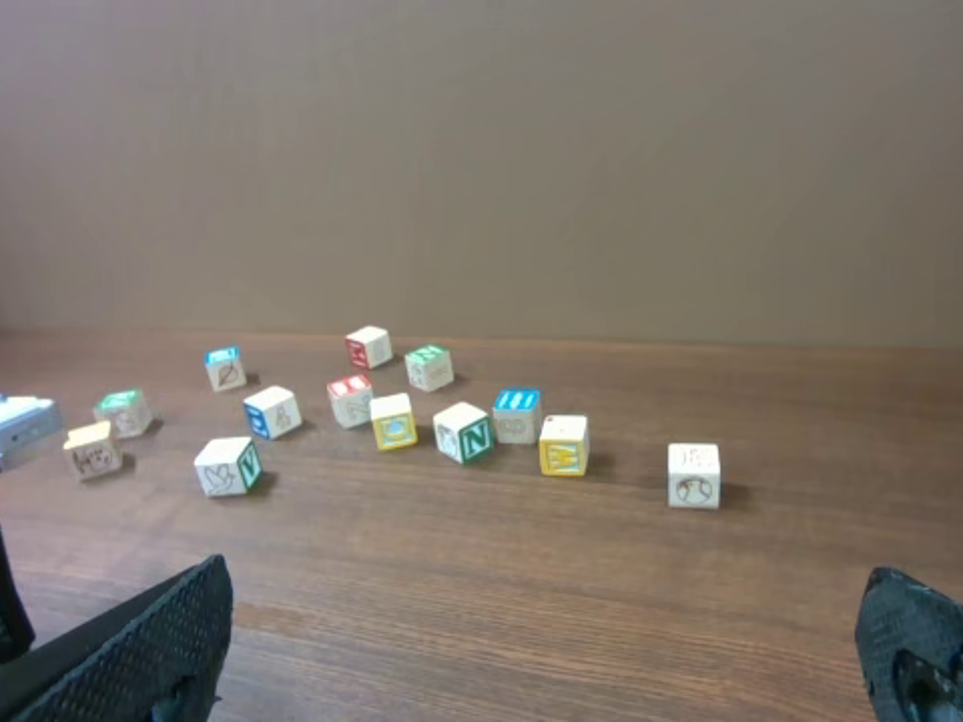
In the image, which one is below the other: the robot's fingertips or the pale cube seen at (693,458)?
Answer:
the robot's fingertips
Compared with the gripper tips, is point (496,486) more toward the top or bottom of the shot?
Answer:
top
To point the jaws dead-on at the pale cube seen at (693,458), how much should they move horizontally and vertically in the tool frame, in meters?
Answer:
right: 0.088 metres and down: 0.149 metres
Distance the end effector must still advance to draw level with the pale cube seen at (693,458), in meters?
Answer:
0.266 metres
